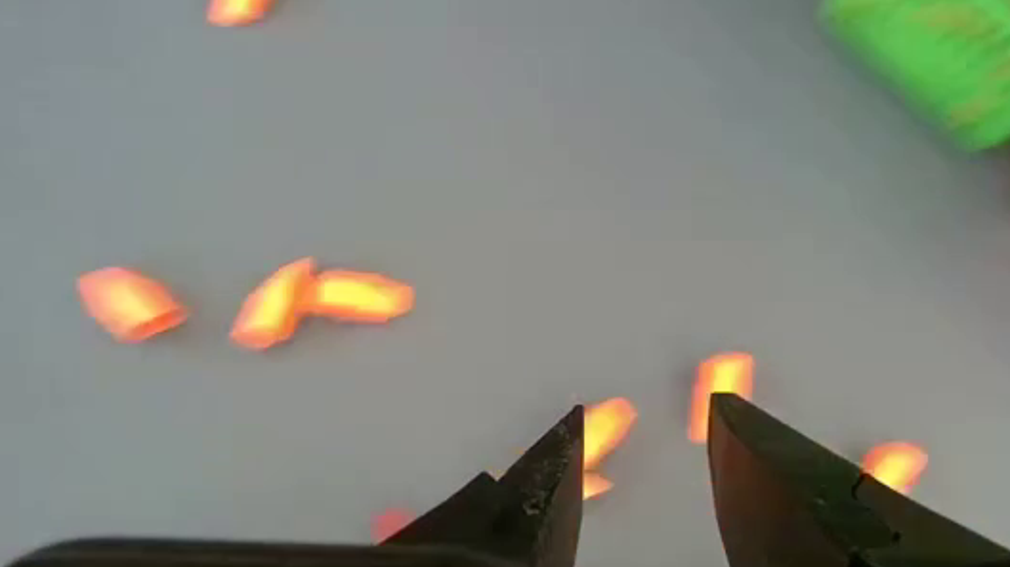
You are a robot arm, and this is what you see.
If you cut out the orange paper-wrapped crayon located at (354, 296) and the orange crayon stub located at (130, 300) and pasted them in a row reversing their left-to-right order, which would be leftmost, the orange paper-wrapped crayon or the orange crayon stub?
=> the orange paper-wrapped crayon
Seen from the camera, is the motion right or left when the hand shifts sideways from where the orange crayon stub is to where the orange paper-wrapped crayon is?
=> right
